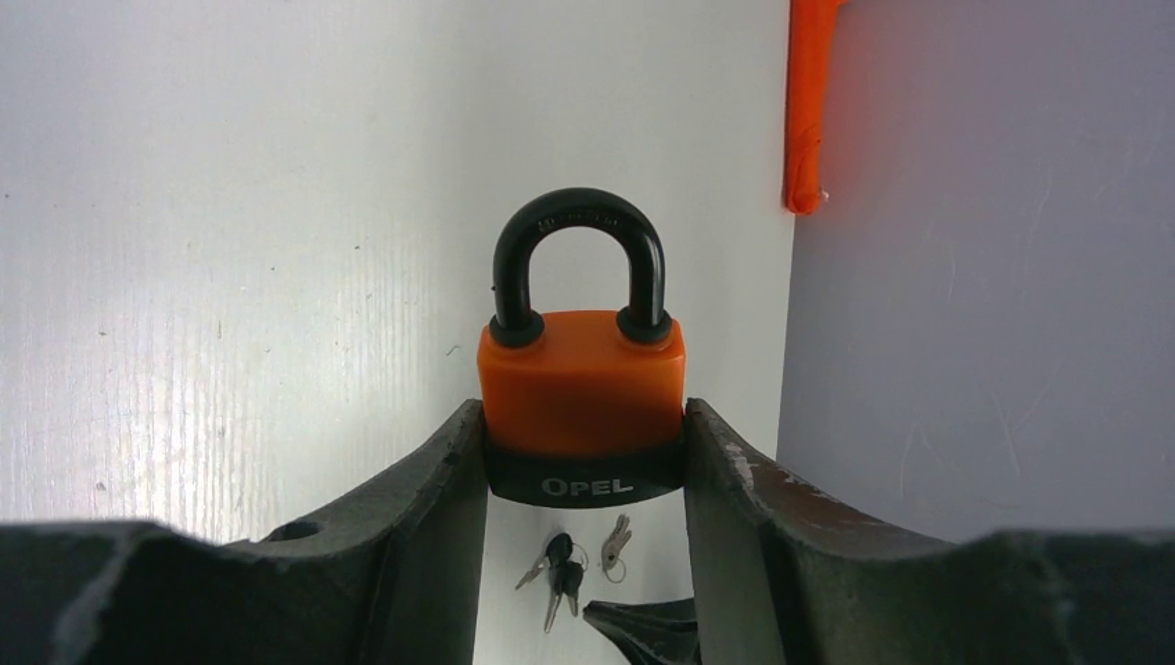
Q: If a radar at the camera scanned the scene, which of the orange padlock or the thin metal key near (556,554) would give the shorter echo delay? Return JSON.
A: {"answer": "the orange padlock"}
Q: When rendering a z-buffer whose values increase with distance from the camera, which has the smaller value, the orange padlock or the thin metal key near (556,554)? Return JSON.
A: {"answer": "the orange padlock"}
